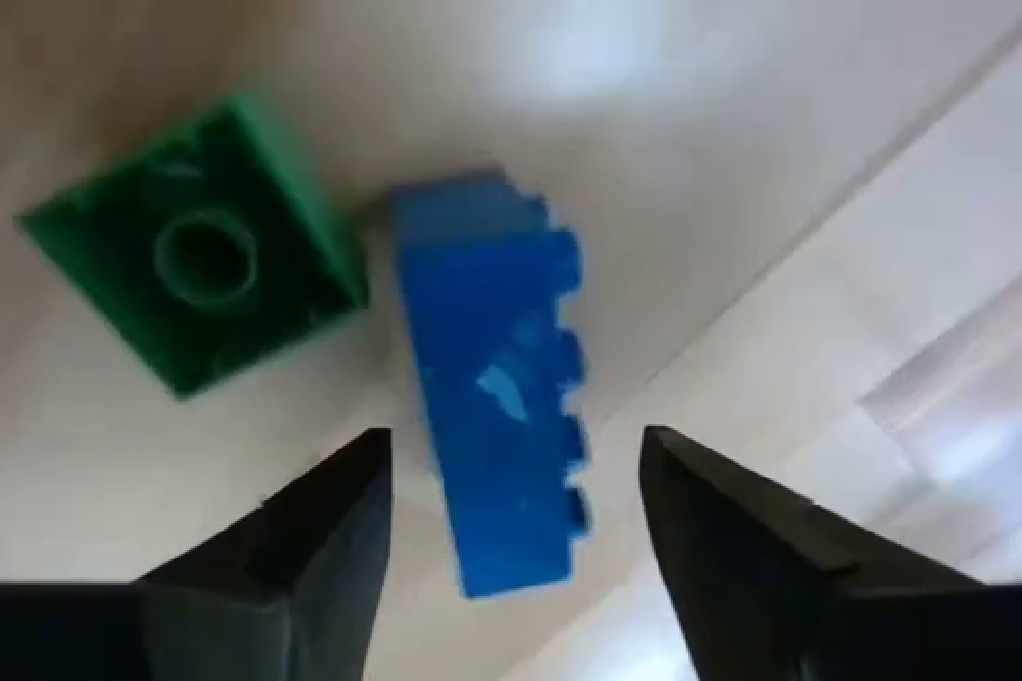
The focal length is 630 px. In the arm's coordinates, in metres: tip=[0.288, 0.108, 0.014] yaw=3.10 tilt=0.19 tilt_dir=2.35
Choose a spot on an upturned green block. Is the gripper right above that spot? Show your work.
Upturned green block: pixel (193, 244)
Where the gripper would land: (516, 456)
Offset right in the image ≈ -0.046 m
Offset up in the image ≈ 0.042 m
Image right, in the arm's axes = (cos(yaw), sin(yaw)) = (cos(3.10), sin(3.10)) = (-0.999, 0.042)
Image up, in the arm's axes = (-sin(yaw), cos(yaw)) = (-0.042, -0.999)
Move = offset right × image right + offset up × image up = -0.046 × (-0.999, 0.042) + 0.042 × (-0.042, -0.999) = (0.044, -0.044) m
Goal = tip + move = (0.288, 0.108) + (0.044, -0.044) = (0.332, 0.064) m
Length of the move = √(0.044² + (-0.044)²) = 0.062 m
Lined up (within 0.02 m)? 0.062 ≥ 0.02, so no
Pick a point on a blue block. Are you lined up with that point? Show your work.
Blue block: pixel (490, 386)
Where the gripper would land: (516, 456)
Offset right in the image ≈ -0.009 m
Offset up in the image ≈ 0.027 m
Image right, in the arm's axes = (cos(yaw), sin(yaw)) = (cos(3.10), sin(3.10)) = (-0.999, 0.042)
Image up, in the arm's axes = (-sin(yaw), cos(yaw)) = (-0.042, -0.999)
Move = offset right × image right + offset up × image up = -0.009 × (-0.999, 0.042) + 0.027 × (-0.042, -0.999) = (0.008, -0.027) m
Goal = tip + move = (0.288, 0.108) + (0.008, -0.027) = (0.296, 0.081) m
Length of the move = √(0.008² + (-0.027)²) = 0.028 m
Lined up (within 0.02 m)? 0.028 ≥ 0.02, so no
